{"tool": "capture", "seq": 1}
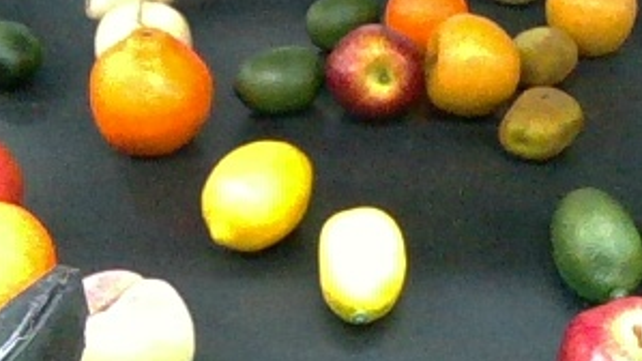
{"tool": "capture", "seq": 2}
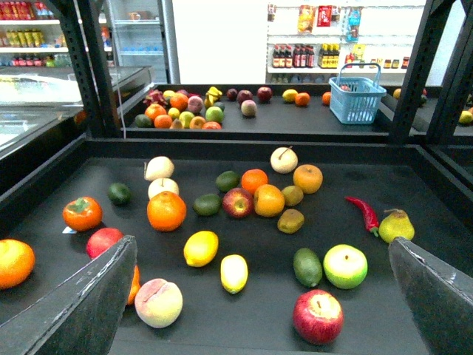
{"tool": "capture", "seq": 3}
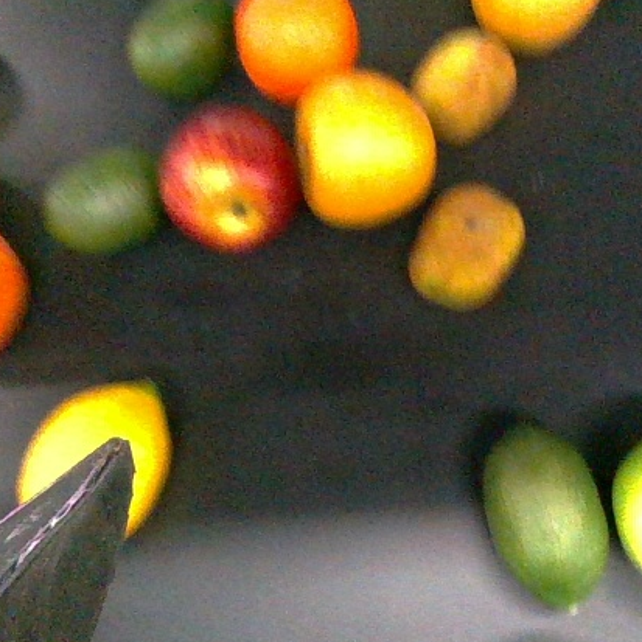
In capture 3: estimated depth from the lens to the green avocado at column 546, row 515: 25.3 centimetres
